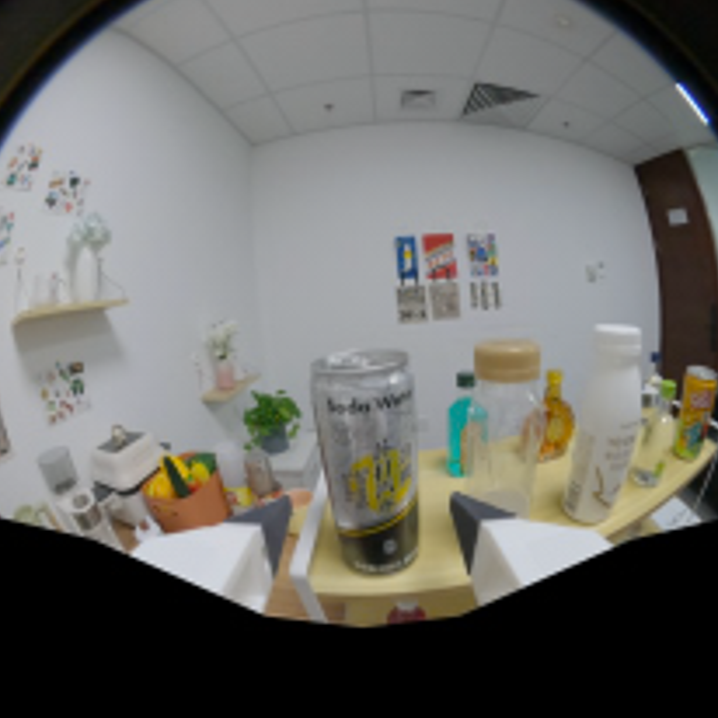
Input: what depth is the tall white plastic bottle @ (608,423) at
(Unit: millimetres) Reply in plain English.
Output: About 143 mm.
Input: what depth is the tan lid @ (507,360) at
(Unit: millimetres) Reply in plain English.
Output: About 143 mm.
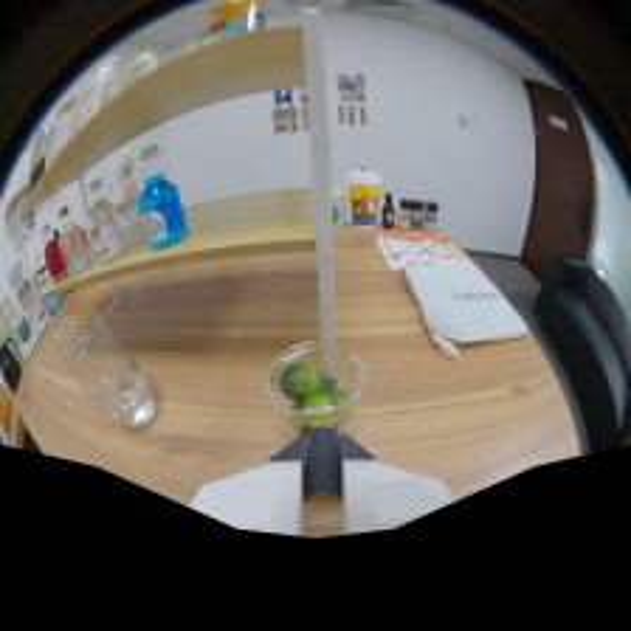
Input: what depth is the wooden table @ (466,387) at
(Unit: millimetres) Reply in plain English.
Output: About 237 mm.
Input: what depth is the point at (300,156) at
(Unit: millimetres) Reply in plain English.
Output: About 1590 mm.
